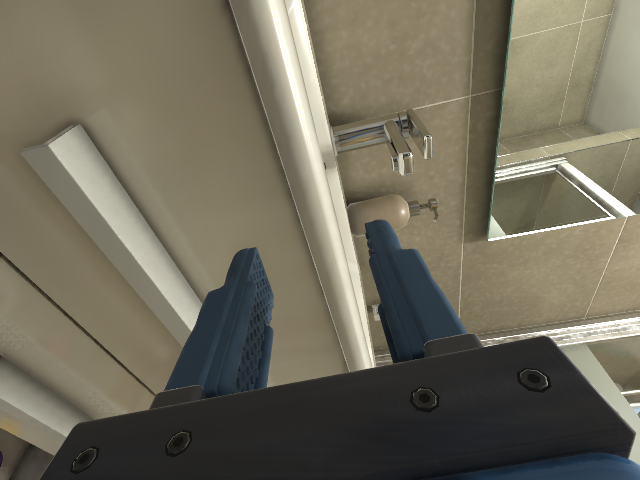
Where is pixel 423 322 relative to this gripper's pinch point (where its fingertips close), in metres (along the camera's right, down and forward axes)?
(0.027, 0.011, -0.069)

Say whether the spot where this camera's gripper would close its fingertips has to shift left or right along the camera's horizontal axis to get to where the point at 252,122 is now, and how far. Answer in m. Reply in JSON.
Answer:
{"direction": "left", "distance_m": 0.037}

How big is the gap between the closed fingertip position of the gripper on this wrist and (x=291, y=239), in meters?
0.10

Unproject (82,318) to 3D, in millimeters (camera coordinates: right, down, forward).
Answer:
(-207, 68, 296)

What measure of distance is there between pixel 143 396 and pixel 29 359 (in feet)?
0.38

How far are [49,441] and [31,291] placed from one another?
0.32m

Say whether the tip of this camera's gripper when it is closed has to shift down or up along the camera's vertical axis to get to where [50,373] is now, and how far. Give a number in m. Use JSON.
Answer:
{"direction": "down", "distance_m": 0.127}

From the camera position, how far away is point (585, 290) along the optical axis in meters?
0.95

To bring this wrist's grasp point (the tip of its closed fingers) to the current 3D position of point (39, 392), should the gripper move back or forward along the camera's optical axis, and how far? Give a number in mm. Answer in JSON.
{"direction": "forward", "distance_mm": 202}

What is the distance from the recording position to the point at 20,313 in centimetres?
29.0

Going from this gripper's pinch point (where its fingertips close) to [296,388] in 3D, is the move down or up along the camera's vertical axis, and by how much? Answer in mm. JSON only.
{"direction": "down", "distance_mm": 18}

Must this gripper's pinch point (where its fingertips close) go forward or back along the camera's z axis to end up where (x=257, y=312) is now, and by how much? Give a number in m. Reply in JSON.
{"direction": "back", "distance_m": 0.024}

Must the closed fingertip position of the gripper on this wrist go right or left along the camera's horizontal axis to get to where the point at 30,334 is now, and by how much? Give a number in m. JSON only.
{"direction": "left", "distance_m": 0.261}

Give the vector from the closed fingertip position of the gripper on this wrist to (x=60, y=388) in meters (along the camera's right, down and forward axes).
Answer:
(-0.280, 0.151, 0.215)

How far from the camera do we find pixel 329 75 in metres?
0.58

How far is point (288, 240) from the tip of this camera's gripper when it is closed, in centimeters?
9.7

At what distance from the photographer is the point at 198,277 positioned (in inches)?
10.56

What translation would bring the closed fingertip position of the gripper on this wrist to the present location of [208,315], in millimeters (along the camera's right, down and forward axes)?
(-34, 15, -44)

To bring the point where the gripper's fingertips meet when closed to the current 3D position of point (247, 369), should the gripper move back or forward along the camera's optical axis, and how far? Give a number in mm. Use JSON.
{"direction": "back", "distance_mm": 48}

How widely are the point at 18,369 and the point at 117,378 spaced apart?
9.1 cm
